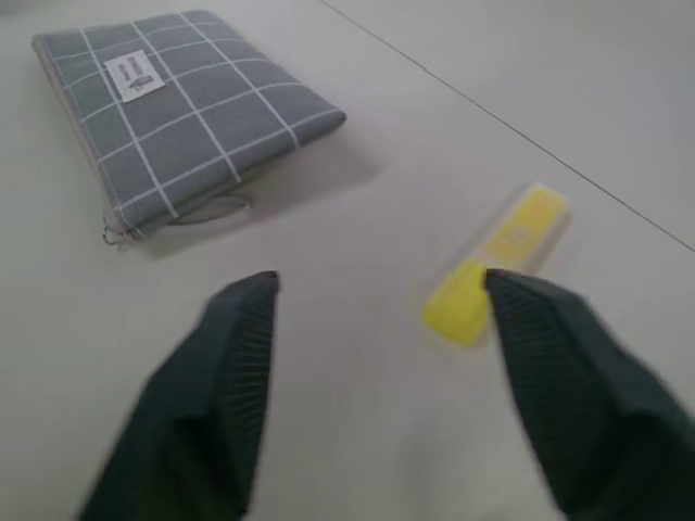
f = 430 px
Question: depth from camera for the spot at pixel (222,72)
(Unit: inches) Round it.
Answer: 10 inches

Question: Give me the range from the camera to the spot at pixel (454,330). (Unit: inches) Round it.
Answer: 7 inches

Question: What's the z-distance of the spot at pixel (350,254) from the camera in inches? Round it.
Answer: 9 inches

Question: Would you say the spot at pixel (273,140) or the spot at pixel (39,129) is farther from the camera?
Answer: the spot at pixel (39,129)

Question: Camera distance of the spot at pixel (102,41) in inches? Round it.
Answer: 11 inches

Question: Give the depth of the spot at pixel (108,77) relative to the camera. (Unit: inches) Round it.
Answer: 10 inches

